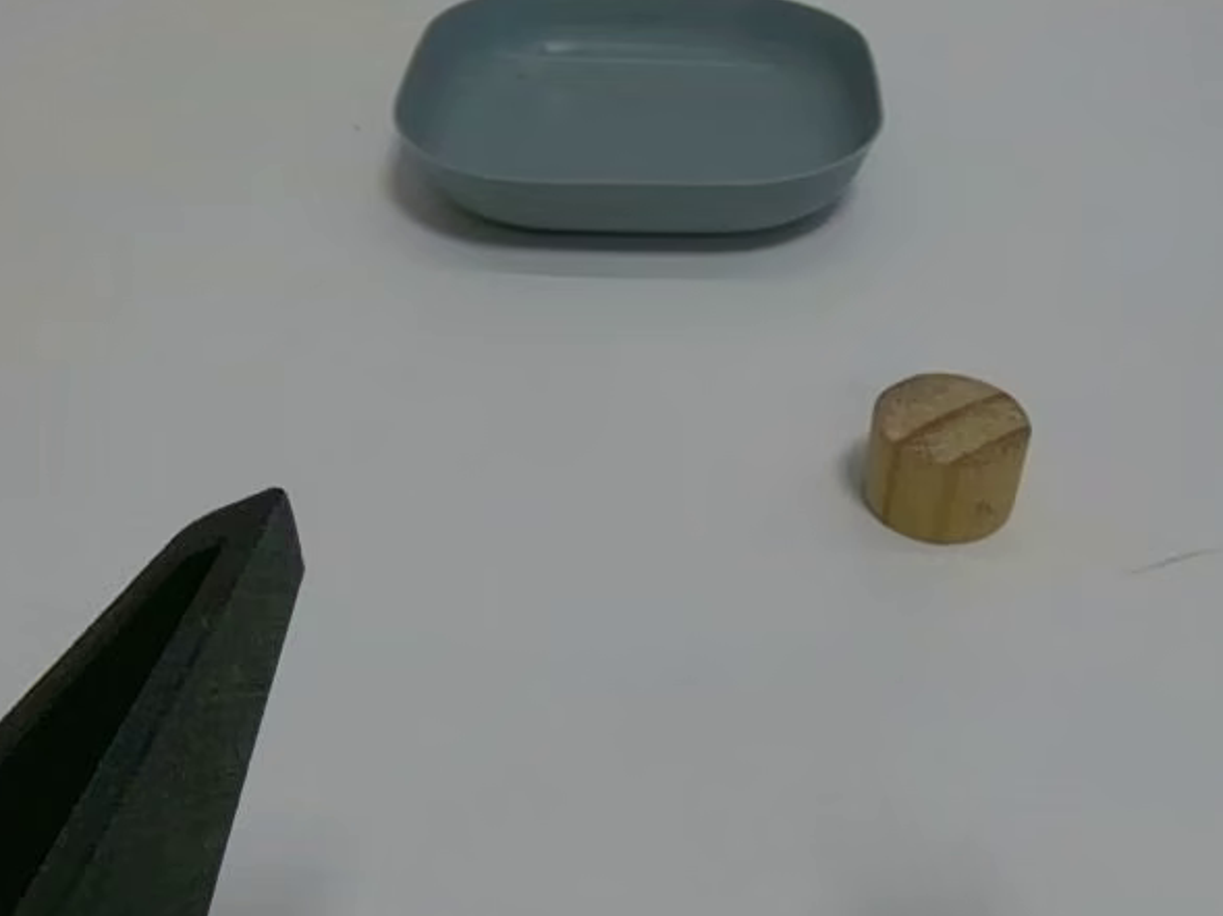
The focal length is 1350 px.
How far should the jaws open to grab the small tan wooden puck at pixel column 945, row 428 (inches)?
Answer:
Probably around 1.2 inches.
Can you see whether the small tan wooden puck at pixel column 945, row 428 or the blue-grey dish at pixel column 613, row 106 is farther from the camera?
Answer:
The blue-grey dish.
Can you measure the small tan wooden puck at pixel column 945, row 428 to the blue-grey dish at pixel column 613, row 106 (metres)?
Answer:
0.201 metres or so.
